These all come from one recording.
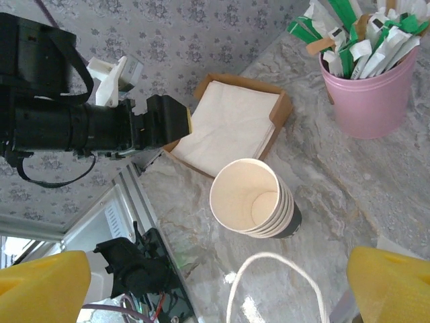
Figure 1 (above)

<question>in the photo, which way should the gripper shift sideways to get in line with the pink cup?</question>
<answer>right</answer>
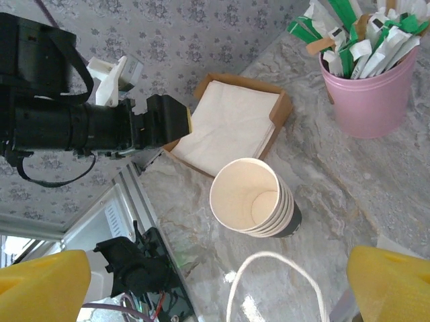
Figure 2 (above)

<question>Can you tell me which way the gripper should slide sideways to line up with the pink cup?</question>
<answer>right</answer>
